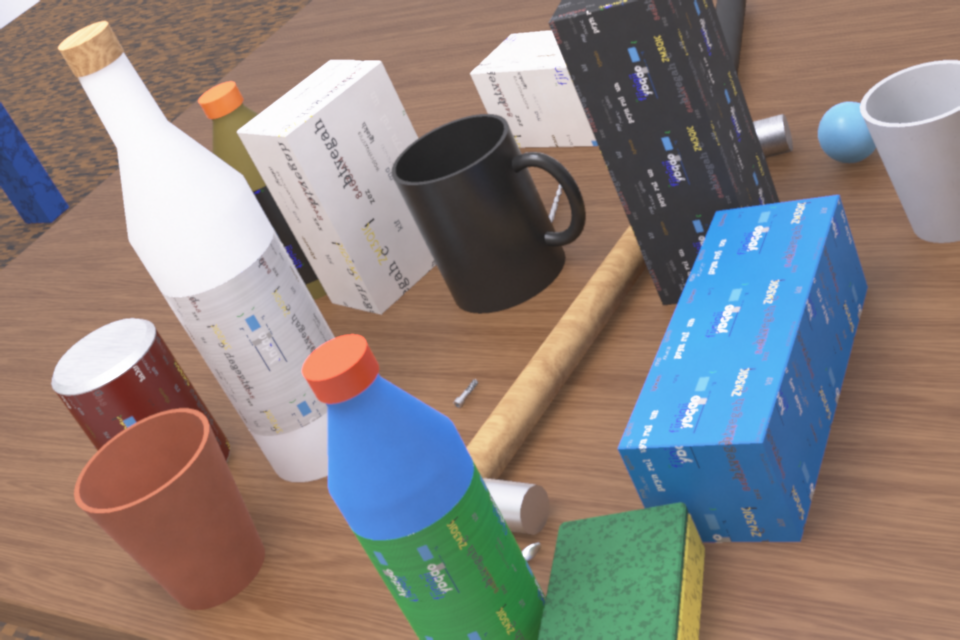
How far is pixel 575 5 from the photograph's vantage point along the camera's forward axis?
77.2cm

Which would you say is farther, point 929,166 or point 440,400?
point 440,400

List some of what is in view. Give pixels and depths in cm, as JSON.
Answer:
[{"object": "bottle", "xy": [420, 505], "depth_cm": 58.9}, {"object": "mug", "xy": [486, 212], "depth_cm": 90.4}]

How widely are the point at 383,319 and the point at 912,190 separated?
38.8cm

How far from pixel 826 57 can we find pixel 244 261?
506mm

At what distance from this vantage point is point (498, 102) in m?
1.120

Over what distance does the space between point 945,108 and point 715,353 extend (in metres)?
0.239

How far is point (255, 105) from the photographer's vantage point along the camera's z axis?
1.491 metres

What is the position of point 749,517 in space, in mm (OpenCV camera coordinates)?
(130, 95, 664)

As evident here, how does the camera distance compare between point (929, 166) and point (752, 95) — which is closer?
point (929, 166)

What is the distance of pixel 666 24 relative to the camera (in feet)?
2.452

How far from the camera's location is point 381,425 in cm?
58.3

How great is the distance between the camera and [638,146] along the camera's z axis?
80.2 cm

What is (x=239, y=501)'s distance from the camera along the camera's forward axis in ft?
2.633

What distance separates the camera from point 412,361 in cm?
93.7

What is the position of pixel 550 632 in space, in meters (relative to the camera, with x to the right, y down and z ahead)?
(0.032, 0.143, 0.633)

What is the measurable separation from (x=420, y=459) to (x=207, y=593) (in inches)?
10.50

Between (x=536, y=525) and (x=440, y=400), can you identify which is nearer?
(x=536, y=525)
